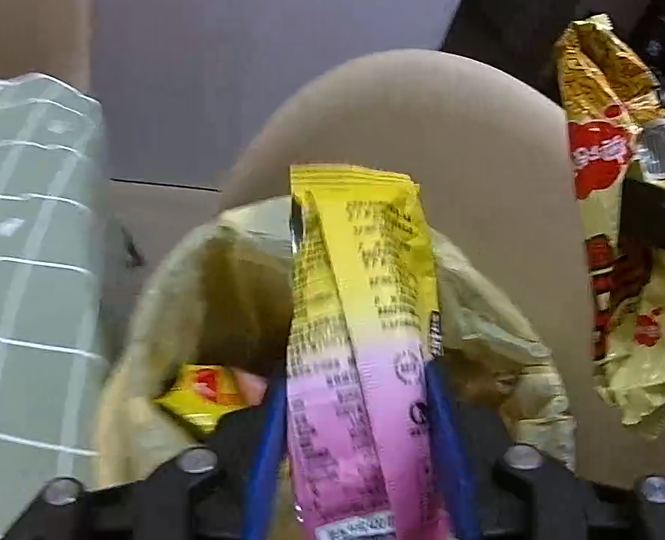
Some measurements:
[request] What's the camera depth reading for the spot at 504,372? Report lengths in inches. Round it.
[reply] 10
[request] What's the camera depth reading for the spot at 303,48? Report lengths in inches. Round it.
[reply] 37
[request] What's the camera depth reading for the spot at 353,215? Report lengths in inches. Round it.
[reply] 5
[request] What's the camera depth reading for the spot at 475,280? Report lengths in inches. Round it.
[reply] 10
[request] What's the camera depth reading for the spot at 36,111? Report lengths in inches. Round it.
[reply] 11
